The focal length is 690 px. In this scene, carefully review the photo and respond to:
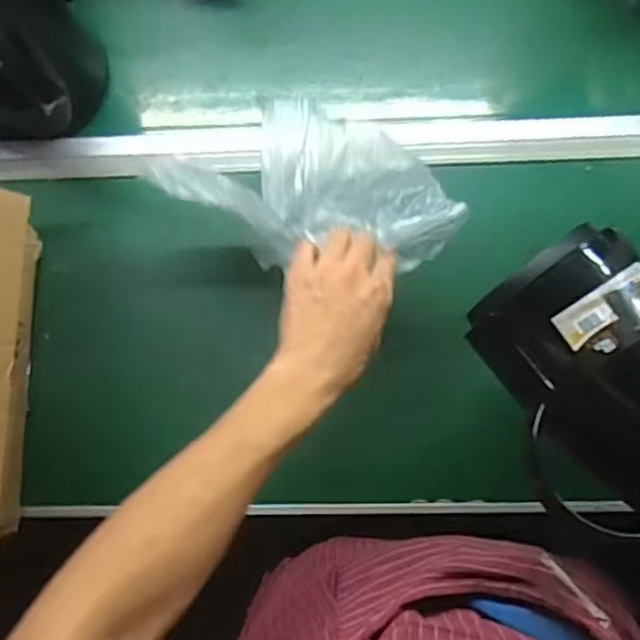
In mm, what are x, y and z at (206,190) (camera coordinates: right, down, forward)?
(-96, -110, 590)

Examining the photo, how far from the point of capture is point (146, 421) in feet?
2.38

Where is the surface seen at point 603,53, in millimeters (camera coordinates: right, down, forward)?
(302, -285, 742)

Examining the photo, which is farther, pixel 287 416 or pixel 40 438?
pixel 40 438

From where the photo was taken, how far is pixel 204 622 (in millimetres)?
987

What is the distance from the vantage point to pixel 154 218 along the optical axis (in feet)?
2.24

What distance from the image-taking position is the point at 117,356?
70.6cm

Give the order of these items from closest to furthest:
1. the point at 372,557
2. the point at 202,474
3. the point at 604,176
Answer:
the point at 202,474, the point at 372,557, the point at 604,176

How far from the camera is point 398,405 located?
679 millimetres

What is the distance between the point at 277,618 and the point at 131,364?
0.30 meters

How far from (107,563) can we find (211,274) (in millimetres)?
372

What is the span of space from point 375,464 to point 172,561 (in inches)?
12.35

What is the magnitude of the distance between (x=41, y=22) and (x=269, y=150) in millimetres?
241

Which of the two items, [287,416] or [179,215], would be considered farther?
[179,215]

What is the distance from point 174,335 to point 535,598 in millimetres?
421

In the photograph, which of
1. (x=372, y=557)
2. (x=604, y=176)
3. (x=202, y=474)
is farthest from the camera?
(x=604, y=176)

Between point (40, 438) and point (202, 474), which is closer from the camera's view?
point (202, 474)

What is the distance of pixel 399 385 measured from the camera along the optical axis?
2.233ft

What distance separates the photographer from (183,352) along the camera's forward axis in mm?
720

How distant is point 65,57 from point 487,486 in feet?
1.86

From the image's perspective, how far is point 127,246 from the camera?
68.9cm

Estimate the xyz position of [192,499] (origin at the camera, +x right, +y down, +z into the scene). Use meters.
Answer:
(-0.076, 0.107, 0.409)

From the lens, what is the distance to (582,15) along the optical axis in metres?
0.71
